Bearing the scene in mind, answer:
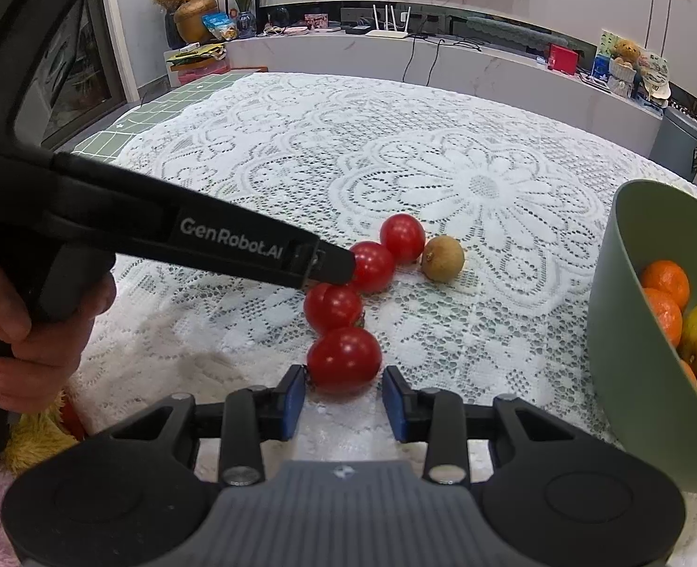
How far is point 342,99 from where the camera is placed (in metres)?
0.435

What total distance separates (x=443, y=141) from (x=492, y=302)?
8.55 inches

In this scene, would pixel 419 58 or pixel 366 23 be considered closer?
pixel 419 58

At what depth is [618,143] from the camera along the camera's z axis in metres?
1.182

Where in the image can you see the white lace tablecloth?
(444, 163)

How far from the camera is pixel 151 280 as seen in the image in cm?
22.0

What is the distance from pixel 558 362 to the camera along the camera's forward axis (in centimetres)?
17.1

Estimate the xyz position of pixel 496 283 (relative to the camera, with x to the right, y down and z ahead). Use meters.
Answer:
(0.094, 0.000, 0.210)

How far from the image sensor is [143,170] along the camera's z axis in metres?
0.335

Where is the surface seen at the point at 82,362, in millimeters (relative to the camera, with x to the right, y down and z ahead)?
(-171, 50, 175)

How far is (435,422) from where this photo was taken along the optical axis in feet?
0.263

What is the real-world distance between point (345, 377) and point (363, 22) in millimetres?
2037

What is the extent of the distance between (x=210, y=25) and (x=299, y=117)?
2080mm

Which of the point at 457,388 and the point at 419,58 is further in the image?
the point at 419,58

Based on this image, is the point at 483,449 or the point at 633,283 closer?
the point at 633,283

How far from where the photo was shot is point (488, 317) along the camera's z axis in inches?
7.58

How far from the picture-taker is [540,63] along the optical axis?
1.252m

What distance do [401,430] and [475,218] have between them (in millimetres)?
198
